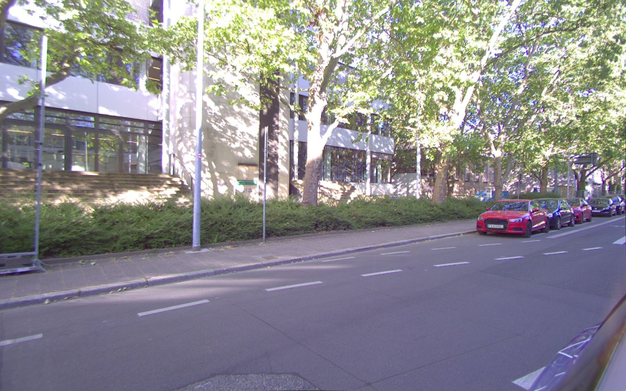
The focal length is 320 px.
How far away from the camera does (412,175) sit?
43183 millimetres

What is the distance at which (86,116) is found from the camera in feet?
70.0

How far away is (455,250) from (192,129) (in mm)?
13360

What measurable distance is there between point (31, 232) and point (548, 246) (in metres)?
12.9

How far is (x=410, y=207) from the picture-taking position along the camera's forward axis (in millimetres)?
15187

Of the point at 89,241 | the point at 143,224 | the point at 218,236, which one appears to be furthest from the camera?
the point at 218,236

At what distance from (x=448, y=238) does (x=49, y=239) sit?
1138cm

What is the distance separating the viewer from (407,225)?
1402cm

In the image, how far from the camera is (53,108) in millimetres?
16639

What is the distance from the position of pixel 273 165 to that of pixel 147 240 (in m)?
12.0

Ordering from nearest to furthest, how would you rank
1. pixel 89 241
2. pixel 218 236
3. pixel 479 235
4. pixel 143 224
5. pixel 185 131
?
pixel 89 241 → pixel 143 224 → pixel 218 236 → pixel 479 235 → pixel 185 131

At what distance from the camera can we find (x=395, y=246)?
9.75m

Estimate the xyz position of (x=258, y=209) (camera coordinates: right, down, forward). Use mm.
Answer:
(-1646, 559, 10593)

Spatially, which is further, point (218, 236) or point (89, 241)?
point (218, 236)

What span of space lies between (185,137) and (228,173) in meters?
2.76

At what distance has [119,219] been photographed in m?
7.75

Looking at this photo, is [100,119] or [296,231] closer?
[296,231]

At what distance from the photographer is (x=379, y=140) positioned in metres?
33.0

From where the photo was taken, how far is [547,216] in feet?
44.7

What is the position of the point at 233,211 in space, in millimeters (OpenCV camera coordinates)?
(-2328, 581, 9993)

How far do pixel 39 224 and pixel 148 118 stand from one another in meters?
14.2

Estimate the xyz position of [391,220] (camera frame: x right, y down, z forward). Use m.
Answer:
(3.44, 1.14, 13.41)

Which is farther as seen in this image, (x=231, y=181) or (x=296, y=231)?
(x=231, y=181)
